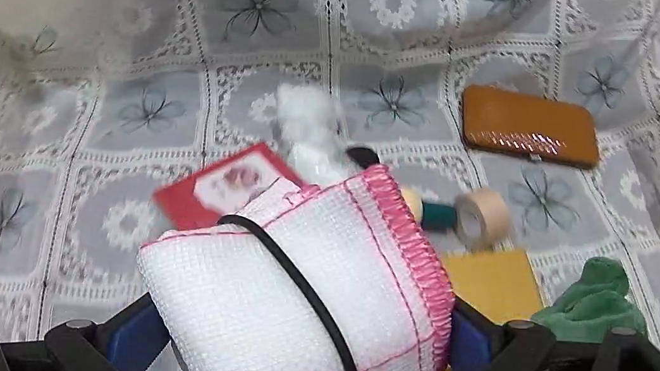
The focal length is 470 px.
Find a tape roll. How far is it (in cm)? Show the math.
Pixel: (483, 213)
Opposite edges: (475, 190), (489, 246)
Size in the image = sqrt((489 - 475)**2 + (246 - 190)**2) = 58 px
Real size ~ 4.4 cm
Depth = focal length * real size / size in the image = 470 * 4.4 / 58 = 35.7 cm
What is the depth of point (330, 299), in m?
0.109
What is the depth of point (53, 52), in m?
0.426
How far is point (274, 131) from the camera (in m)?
0.446
